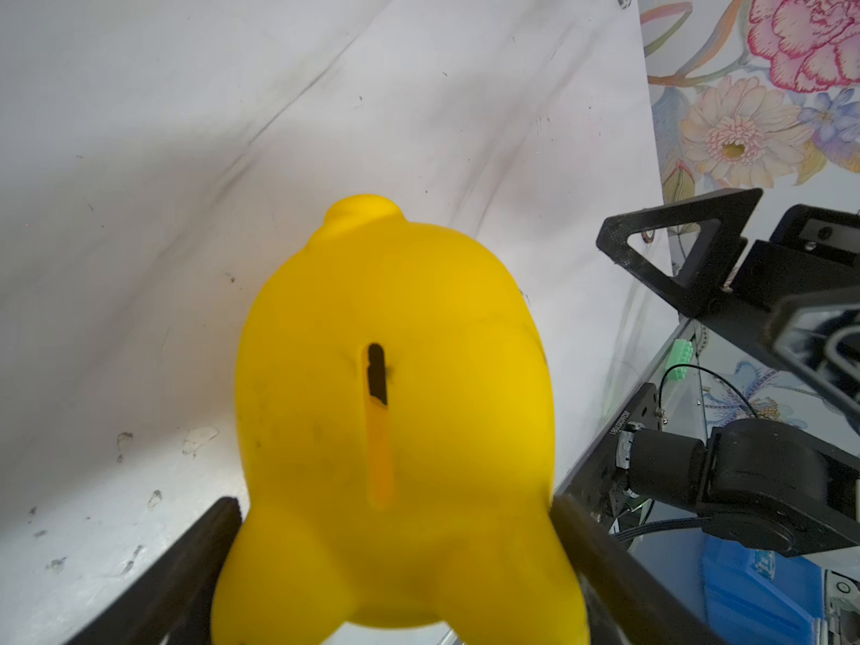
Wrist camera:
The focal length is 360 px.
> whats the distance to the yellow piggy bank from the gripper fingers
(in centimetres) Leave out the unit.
3.8
